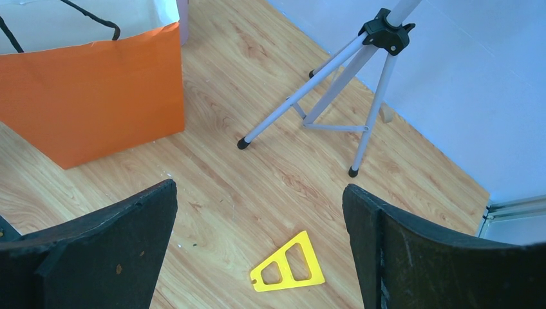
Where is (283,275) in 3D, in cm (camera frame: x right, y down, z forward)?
(2.3, 21.3, 47.6)

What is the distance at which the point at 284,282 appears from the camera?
472mm

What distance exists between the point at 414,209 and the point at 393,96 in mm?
275

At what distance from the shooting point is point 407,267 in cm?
7.7

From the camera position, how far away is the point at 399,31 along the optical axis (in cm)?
33.5

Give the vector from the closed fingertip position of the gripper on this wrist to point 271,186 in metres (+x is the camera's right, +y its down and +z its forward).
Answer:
(0.008, 0.048, 0.396)

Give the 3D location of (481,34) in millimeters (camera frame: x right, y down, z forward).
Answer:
(374, -209, 483)

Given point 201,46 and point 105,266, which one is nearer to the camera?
point 105,266

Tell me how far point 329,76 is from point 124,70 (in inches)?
19.65

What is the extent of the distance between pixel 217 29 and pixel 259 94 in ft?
0.63

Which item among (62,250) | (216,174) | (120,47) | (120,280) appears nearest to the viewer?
(62,250)

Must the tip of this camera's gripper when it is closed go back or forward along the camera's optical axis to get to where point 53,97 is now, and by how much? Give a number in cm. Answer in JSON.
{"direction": "forward", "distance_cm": 15.1}

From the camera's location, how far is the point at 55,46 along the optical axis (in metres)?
0.36

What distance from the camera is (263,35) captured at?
2.222 ft

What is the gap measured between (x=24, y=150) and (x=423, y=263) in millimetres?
588

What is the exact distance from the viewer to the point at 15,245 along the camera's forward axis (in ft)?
0.20

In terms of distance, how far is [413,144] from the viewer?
2.228ft

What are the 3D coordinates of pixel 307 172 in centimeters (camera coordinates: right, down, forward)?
(7.8, 4.0, 57.6)

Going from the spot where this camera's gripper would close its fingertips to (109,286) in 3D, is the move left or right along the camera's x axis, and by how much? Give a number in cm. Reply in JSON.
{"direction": "left", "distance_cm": 4.5}

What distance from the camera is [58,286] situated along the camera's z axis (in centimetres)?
6.7

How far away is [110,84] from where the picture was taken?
0.32 m

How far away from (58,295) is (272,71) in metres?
0.62

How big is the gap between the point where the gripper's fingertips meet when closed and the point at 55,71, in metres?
0.26

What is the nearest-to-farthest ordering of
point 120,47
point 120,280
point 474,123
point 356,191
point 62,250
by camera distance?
point 62,250 < point 120,280 < point 356,191 < point 120,47 < point 474,123

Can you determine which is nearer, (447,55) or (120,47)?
(120,47)

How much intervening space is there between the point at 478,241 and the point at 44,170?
571 mm

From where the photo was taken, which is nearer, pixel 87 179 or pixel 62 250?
pixel 62 250
